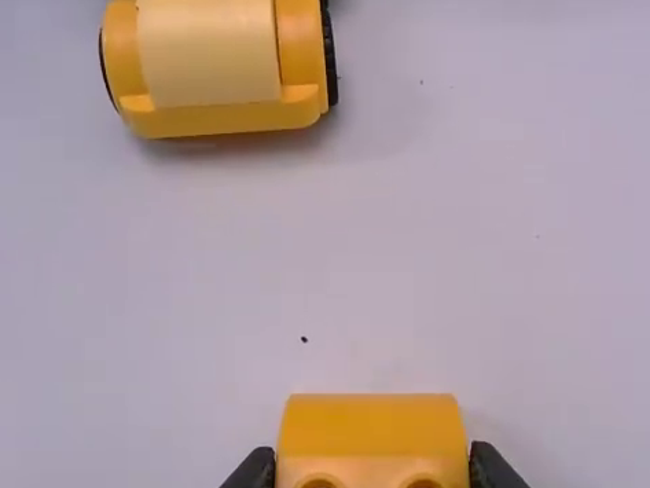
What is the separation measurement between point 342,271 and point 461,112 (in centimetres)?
6.8

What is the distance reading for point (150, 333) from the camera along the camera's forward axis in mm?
130

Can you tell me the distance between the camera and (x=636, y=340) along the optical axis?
0.119 metres

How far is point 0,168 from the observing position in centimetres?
16.4

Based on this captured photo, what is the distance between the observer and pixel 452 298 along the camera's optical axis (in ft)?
0.424

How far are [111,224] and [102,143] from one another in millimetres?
32

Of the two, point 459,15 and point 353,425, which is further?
point 459,15

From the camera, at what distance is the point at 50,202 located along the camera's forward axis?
0.510 ft

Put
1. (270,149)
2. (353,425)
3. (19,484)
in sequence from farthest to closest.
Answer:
(270,149), (19,484), (353,425)

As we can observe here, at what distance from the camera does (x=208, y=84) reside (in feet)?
0.476

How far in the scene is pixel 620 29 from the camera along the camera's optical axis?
0.612 ft

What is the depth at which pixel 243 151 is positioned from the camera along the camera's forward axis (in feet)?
0.532

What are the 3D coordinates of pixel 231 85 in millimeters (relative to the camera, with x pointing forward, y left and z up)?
(146, 24, 41)

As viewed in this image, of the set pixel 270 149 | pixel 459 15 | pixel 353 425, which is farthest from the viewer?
pixel 459 15

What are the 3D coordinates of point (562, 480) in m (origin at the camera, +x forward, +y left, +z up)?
(0.103, -0.049, -0.048)

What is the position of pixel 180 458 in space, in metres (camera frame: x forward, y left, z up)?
(0.112, 0.030, -0.045)

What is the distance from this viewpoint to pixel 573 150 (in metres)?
0.155

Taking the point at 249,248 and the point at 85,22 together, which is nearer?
the point at 249,248

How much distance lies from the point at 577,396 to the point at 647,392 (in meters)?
0.016

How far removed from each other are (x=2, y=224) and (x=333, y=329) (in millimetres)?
95

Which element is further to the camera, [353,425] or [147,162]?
[147,162]
